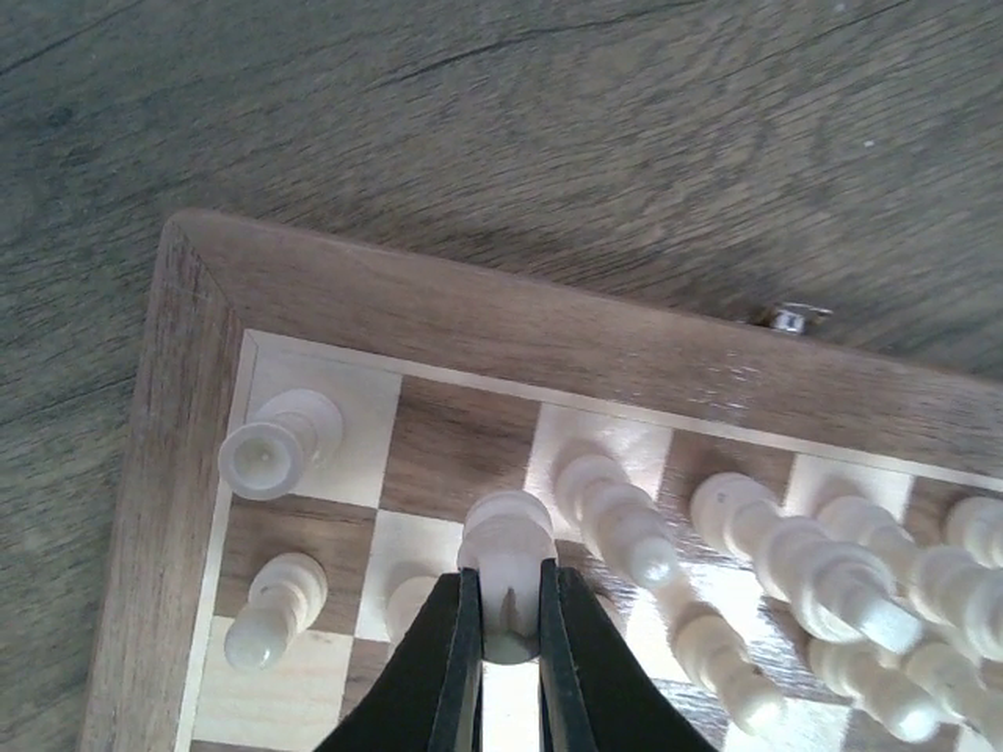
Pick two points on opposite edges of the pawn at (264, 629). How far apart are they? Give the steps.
True size ≈ 2.7 cm
Opposite edges: (238, 669), (311, 559)
Size in pixels = √((311 − 238)² + (669 − 559)²) = 132 px
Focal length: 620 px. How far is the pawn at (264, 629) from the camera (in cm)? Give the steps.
Distance = focal length × true size / size in pixels = 620 × 2.7 / 132 = 12.7 cm
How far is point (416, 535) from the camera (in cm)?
13.5
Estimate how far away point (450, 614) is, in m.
0.074
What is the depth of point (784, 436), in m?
0.141
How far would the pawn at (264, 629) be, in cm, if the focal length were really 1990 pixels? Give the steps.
Distance = focal length × true size / size in pixels = 1990 × 2.7 / 132 = 40.7 cm
